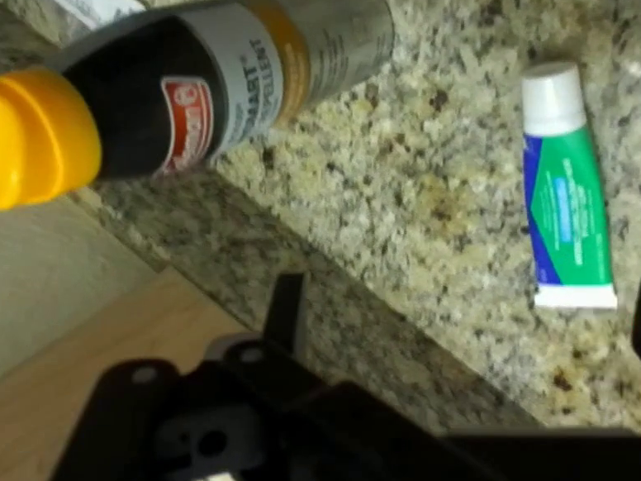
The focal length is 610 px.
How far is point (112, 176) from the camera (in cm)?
16.1
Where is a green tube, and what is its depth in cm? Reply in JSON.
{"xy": [568, 202], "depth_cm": 26.3}
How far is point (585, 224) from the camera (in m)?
0.265
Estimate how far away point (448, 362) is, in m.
0.339
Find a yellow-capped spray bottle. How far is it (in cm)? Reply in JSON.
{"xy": [197, 88], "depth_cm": 17.3}
